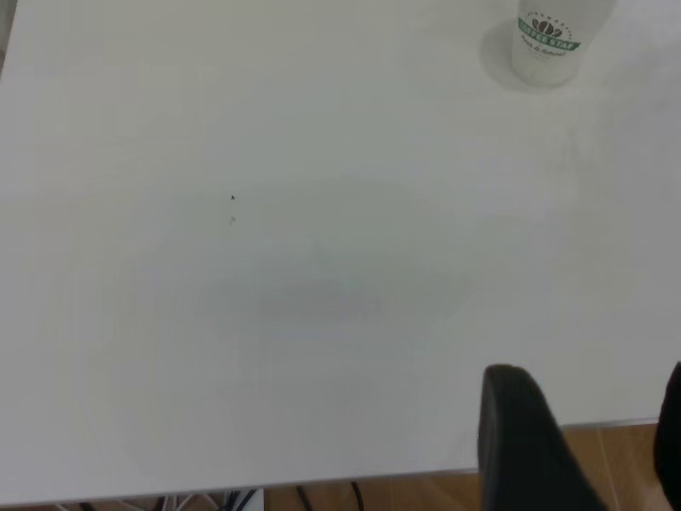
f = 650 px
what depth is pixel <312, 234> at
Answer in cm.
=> Roughly 53.9 centimetres.
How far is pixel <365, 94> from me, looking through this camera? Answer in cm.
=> 59.7 centimetres from the camera.
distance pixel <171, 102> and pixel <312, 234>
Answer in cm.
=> Roughly 18.9 centimetres.
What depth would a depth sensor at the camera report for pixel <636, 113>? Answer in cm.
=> Roughly 58.0 centimetres.
